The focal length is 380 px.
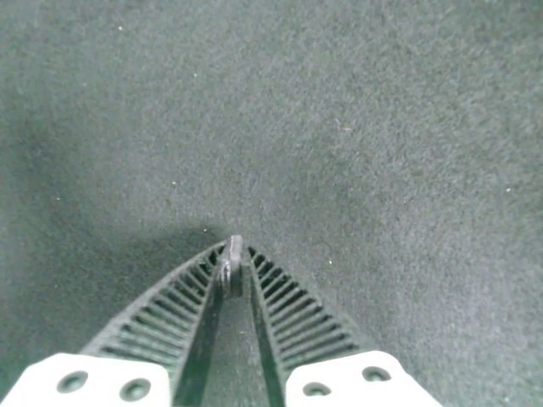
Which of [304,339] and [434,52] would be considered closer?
[304,339]

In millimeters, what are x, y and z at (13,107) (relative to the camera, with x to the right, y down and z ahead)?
(-94, -34, 146)

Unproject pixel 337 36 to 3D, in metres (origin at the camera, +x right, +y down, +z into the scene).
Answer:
(0.026, -0.057, 0.135)

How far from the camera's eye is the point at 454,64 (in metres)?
0.131

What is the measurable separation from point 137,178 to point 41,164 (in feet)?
0.120

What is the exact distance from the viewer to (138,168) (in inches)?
5.64

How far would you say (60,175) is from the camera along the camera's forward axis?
0.476 feet

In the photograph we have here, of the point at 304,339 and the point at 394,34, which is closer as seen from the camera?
the point at 304,339

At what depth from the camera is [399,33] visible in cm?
13.3

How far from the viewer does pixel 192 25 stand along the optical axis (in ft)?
0.458

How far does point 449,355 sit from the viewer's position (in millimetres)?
123

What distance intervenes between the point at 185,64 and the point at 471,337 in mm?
134

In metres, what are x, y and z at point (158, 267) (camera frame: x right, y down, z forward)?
(-0.037, 0.025, 0.137)

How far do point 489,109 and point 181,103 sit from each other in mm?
106

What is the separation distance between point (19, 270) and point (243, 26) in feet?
0.402

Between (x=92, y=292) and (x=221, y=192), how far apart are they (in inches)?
2.32

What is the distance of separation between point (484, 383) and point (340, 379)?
7.9 centimetres

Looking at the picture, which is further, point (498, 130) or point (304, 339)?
point (498, 130)

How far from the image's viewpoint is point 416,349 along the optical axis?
124 mm

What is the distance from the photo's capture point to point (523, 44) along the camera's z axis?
0.129m

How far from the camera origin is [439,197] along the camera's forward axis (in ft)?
0.423
